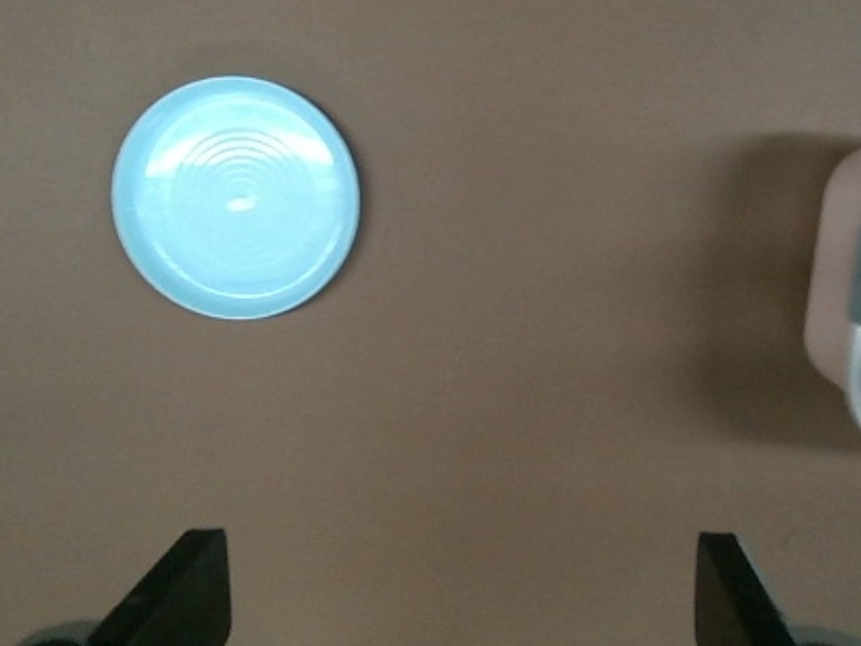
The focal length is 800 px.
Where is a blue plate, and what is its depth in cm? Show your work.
Location: (234, 176)
Edges: (113, 198), (358, 198)
Apparent size = 358 − 113 = 245 px
Physical size ≈ 18.8 cm
Depth = focal length × physical size ÷ apparent size = 800 × 18.8 ÷ 245 = 61.4 cm
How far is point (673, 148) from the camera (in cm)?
63.3
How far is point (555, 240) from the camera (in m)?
0.637
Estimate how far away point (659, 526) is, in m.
0.667
